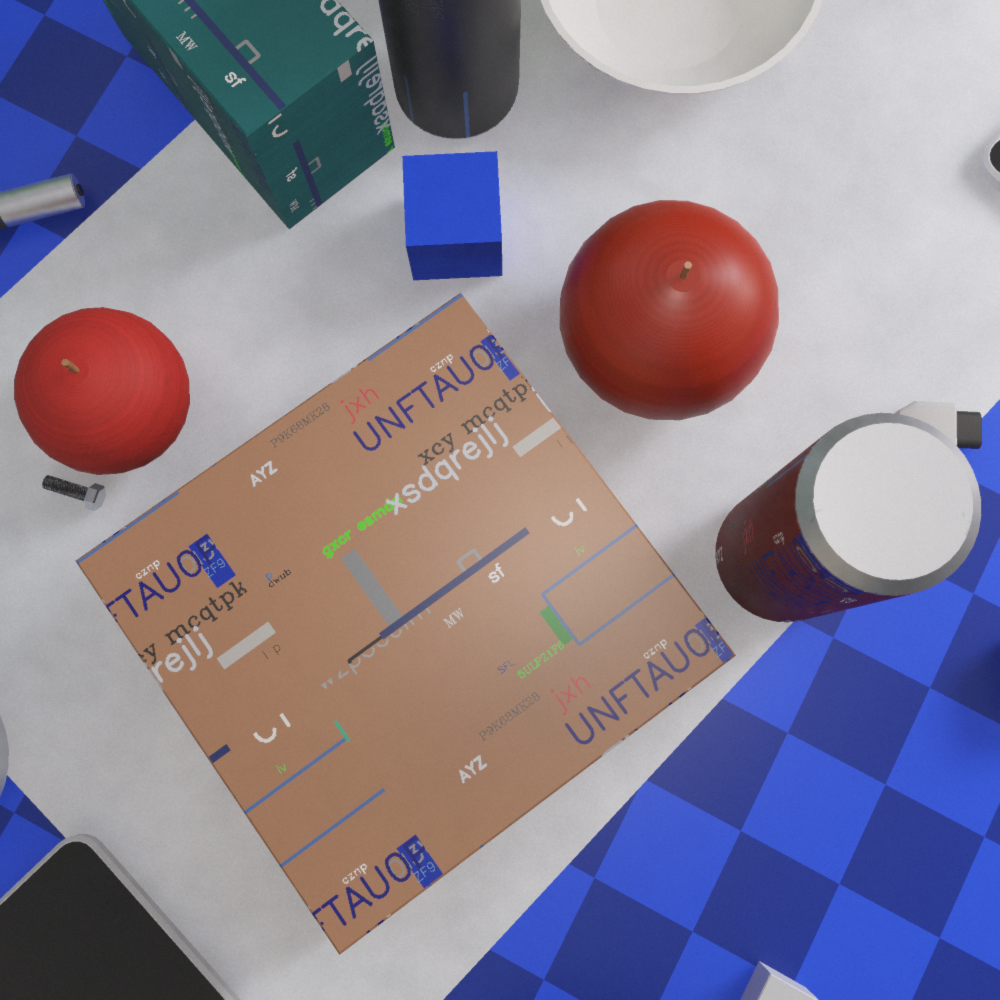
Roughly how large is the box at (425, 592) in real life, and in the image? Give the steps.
True size: about 16.5 cm
Edge pixels: (208, 757), (592, 467)
Size in pixels = sqrt((592 - 208)^2 + (757 - 467)^2) = 481 px
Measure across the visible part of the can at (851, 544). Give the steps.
True size: about 5.2 cm
Edge pixels: (824, 434), (867, 604)
Size in pixels = sqrt((867 - 824)^2 + (604 - 434)^2) = 175 px
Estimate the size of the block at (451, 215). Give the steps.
True size: about 4.9 cm
Edge pixels: (449, 154), (455, 277)
Size in pixels = sqrt((455 - 449)^2 + (277 - 154)^2) = 123 px
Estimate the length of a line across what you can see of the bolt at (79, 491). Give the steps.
True size: about 2.6 cm
Edge pixels: (43, 479), (103, 500)
Size in pixels = sqrt((103 - 43)^2 + (500 - 479)^2) = 64 px
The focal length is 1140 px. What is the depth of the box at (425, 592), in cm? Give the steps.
Distance from the camera = focal length * true size / size in pixels = 1140 * 16.5 / 481 = 39.1 cm
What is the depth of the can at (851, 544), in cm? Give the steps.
Distance from the camera = focal length * true size / size in pixels = 1140 * 5.2 / 175 = 33.9 cm
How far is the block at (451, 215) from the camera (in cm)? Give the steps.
Distance from the camera = focal length * true size / size in pixels = 1140 * 4.9 / 123 = 45.4 cm
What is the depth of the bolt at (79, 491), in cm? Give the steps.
Distance from the camera = focal length * true size / size in pixels = 1140 * 2.6 / 64 = 46.3 cm
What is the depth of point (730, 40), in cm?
48.6
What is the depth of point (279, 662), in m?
0.390
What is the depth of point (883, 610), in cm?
45.0
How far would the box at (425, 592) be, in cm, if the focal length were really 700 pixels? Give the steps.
Distance from the camera = focal length * true size / size in pixels = 700 * 16.5 / 481 = 24.0 cm
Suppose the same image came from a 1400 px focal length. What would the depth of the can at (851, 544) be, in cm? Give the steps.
Distance from the camera = focal length * true size / size in pixels = 1400 * 5.2 / 175 = 41.6 cm
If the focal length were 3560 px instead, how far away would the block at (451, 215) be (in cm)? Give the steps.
Distance from the camera = focal length * true size / size in pixels = 3560 * 4.9 / 123 = 141.8 cm
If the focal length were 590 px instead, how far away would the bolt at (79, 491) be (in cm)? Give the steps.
Distance from the camera = focal length * true size / size in pixels = 590 * 2.6 / 64 = 24.0 cm
